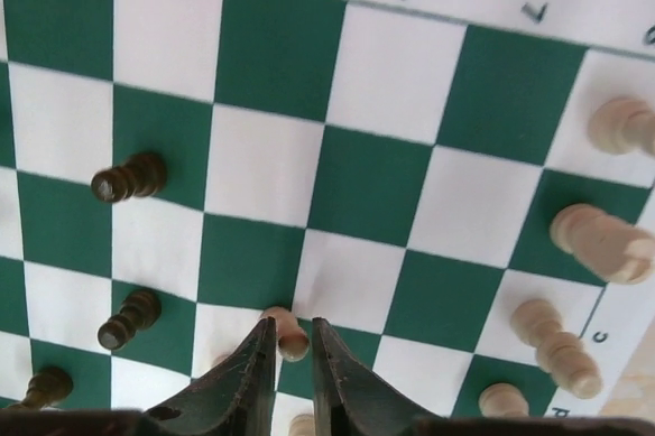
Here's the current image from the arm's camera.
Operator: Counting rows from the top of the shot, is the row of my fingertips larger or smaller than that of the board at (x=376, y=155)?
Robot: The row number is larger for the fingertips.
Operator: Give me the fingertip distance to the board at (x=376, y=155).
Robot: I estimate 6.5 centimetres.
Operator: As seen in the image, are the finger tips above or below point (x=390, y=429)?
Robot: In the image, the finger tips are above point (x=390, y=429).
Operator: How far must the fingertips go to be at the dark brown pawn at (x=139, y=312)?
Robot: The fingertips are 6.2 centimetres from the dark brown pawn at (x=139, y=312).
